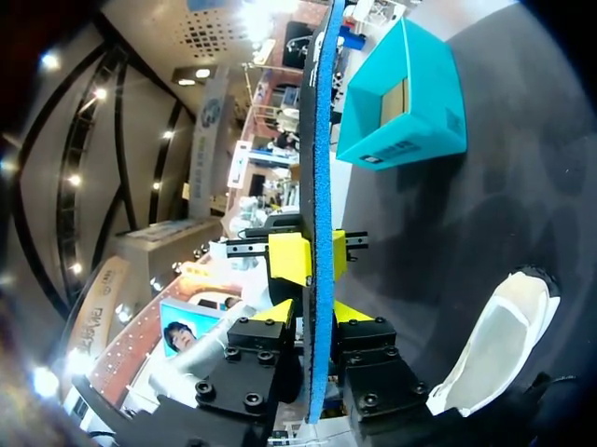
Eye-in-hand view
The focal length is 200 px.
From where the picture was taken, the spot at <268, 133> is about 571.9 cm away.
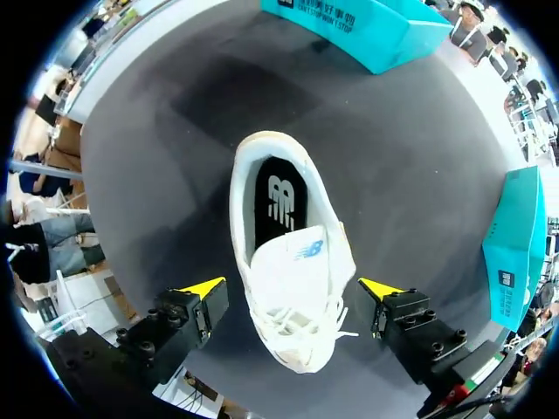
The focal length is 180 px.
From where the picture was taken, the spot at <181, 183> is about 23.3 cm away.
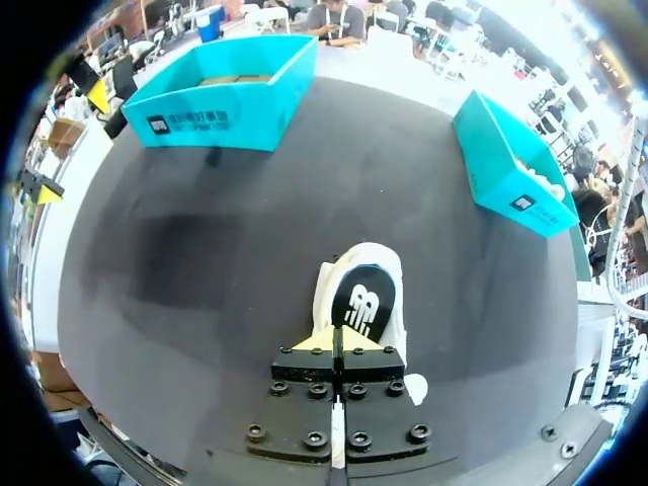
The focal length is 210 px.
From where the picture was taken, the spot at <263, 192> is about 31.2 cm away.
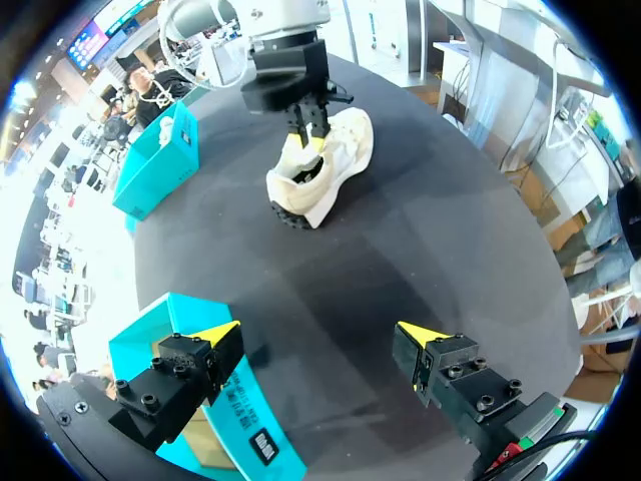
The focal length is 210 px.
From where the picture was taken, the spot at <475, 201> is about 32.1 cm away.
